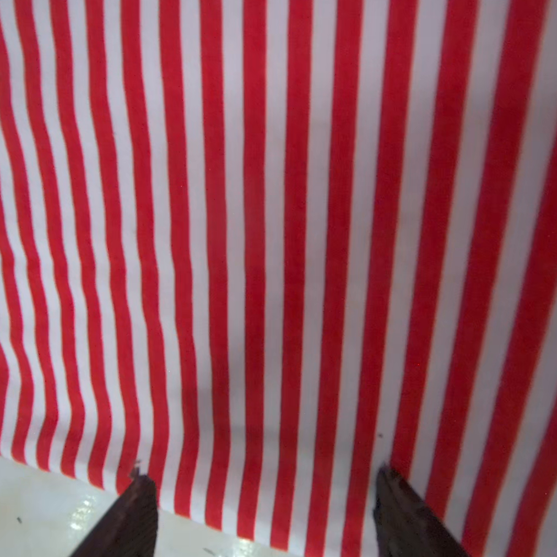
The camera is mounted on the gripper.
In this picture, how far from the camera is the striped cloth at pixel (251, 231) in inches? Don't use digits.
Three inches

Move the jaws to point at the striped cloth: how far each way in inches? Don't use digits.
Zero inches left, two inches up

